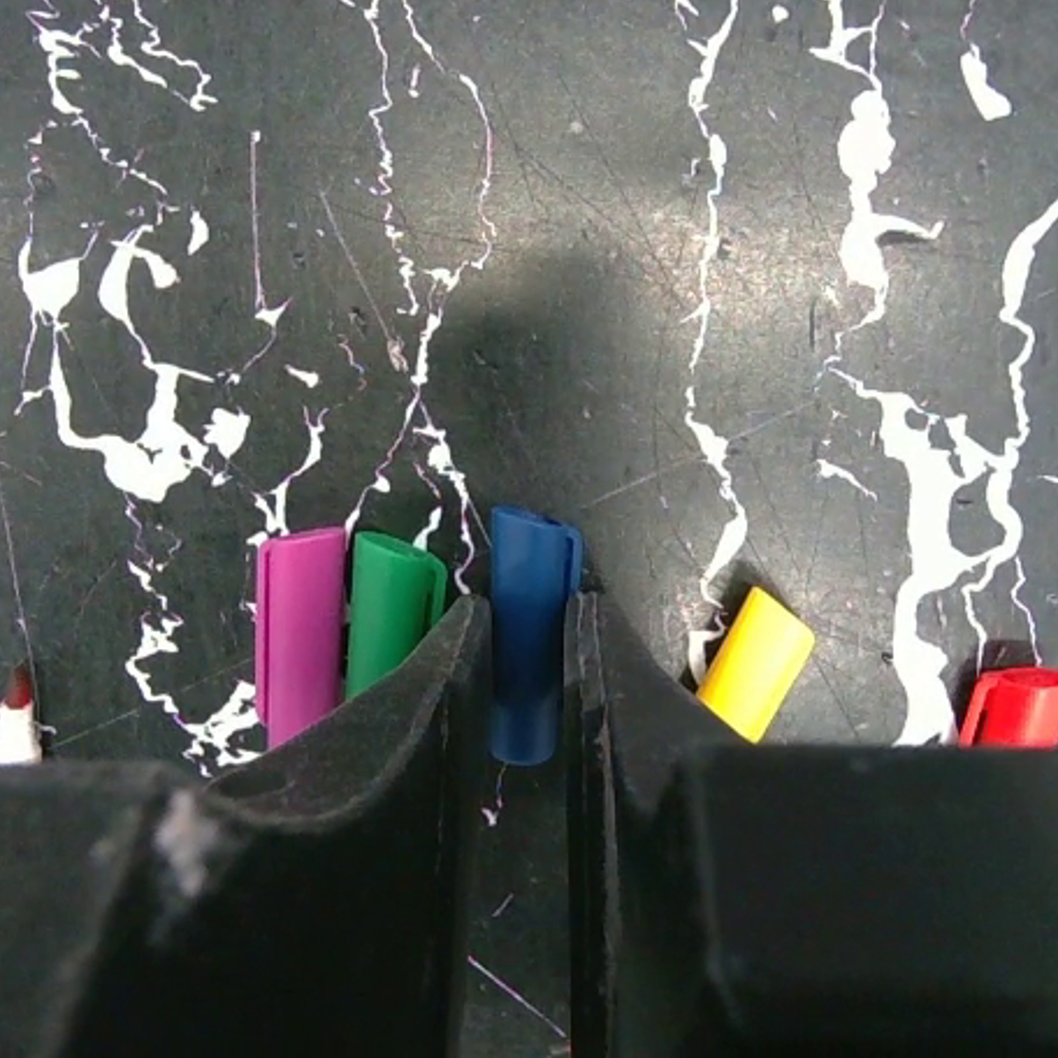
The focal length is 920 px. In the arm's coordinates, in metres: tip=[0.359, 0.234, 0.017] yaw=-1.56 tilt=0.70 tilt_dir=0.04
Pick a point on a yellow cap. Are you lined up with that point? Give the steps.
Yellow cap: at (757, 664)
Going straight down, the gripper lands at: (532, 612)
Offset right in the picture: about 0.036 m
Offset up in the picture: about -0.007 m
Picture right, in the arm's axes = (cos(yaw), sin(yaw)) = (cos(-1.56), sin(-1.56)) = (0.011, -1.000)
Picture up, in the arm's axes = (-sin(yaw), cos(yaw)) = (1.000, 0.011)
Move = offset right * picture right + offset up * picture up = 0.036 * (0.011, -1.000) + (-0.007) * (1.000, 0.011) = (-0.007, -0.036) m
Target = tip + move = (0.359, 0.234) + (-0.007, -0.036) = (0.352, 0.198) m
Distance to move = sqrt((-0.007)^2 + (-0.036)^2) = 0.037 m
Lined up (within 0.02 m)? 0.037 >= 0.02, so no
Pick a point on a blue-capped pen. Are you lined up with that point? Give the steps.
Blue-capped pen: at (537, 548)
Going straight down, the gripper lands at: (532, 612)
Offset right in the picture: about 0.000 m
Offset up in the picture: about 0.011 m
Picture right, in the arm's axes = (cos(yaw), sin(yaw)) = (cos(-1.56), sin(-1.56)) = (0.011, -1.000)
Picture up, in the arm's axes = (-sin(yaw), cos(yaw)) = (1.000, 0.011)
Move = offset right * picture right + offset up * picture up = 0.000 * (0.011, -1.000) + 0.011 * (1.000, 0.011) = (0.011, 0.000) m
Target = tip + move = (0.359, 0.234) + (0.011, 0.000) = (0.370, 0.234) m
Distance to move = sqrt(0.011^2 + 0.000^2) = 0.011 m
Lined up (within 0.02 m)? 0.011 < 0.02, so yes
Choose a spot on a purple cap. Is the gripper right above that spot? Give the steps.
Purple cap: at (298, 569)
Going straight down, the gripper lands at: (532, 612)
Offset right in the picture: about -0.036 m
Offset up in the picture: about 0.008 m
Picture right, in the arm's axes = (cos(yaw), sin(yaw)) = (cos(-1.56), sin(-1.56)) = (0.011, -1.000)
Picture up, in the arm's axes = (-sin(yaw), cos(yaw)) = (1.000, 0.011)
Move = offset right * picture right + offset up * picture up = -0.036 * (0.011, -1.000) + 0.008 * (1.000, 0.011) = (0.008, 0.036) m
Target = tip + move = (0.359, 0.234) + (0.008, 0.036) = (0.367, 0.270) m
Distance to move = sqrt(0.008^2 + 0.036^2) = 0.037 m
Lined up (within 0.02 m)? 0.037 >= 0.02, so no
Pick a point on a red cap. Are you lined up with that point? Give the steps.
Red cap: at (1022, 704)
Going straight down, the gripper lands at: (532, 612)
Offset right in the picture: about 0.080 m
Offset up in the picture: about -0.015 m
Picture right, in the arm's axes = (cos(yaw), sin(yaw)) = (cos(-1.56), sin(-1.56)) = (0.011, -1.000)
Picture up, in the arm's axes = (-sin(yaw), cos(yaw)) = (1.000, 0.011)
Move = offset right * picture right + offset up * picture up = 0.080 * (0.011, -1.000) + (-0.015) * (1.000, 0.011) = (-0.014, -0.080) m
Target = tip + move = (0.359, 0.234) + (-0.014, -0.080) = (0.345, 0.154) m
Distance to move = sqrt((-0.014)^2 + (-0.080)^2) = 0.081 m
Lined up (within 0.02 m)? 0.081 >= 0.02, so no
